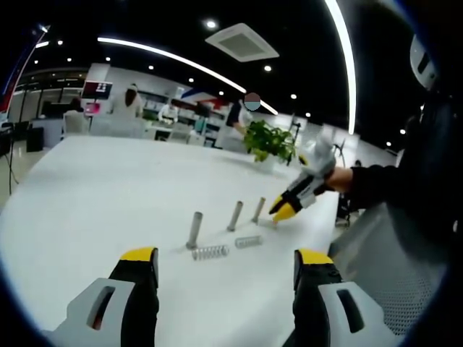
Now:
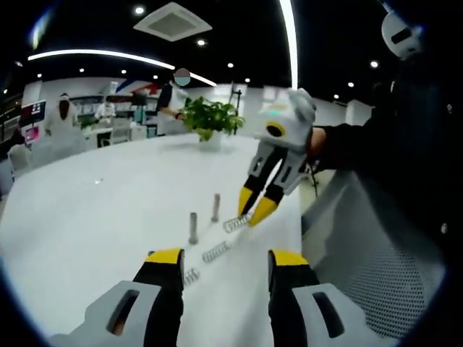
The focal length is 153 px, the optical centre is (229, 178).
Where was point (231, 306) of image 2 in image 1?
[245, 289]
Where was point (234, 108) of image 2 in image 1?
[291, 137]
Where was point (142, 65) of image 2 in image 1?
[209, 78]
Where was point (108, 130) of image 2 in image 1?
[168, 130]
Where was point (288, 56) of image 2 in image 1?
[347, 98]
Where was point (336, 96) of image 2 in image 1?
[388, 143]
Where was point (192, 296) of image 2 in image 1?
[214, 268]
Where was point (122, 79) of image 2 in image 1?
[189, 87]
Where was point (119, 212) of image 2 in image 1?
[170, 189]
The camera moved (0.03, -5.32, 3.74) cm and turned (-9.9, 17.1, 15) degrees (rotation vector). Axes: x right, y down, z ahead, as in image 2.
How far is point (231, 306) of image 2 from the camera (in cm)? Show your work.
In image 1: (245, 289)
Lens distortion: too large to triangulate
Depth ≈ 13.9 cm
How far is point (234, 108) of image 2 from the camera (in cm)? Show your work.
In image 1: (291, 137)
Lens distortion: too large to triangulate
Depth ≈ 84.9 cm
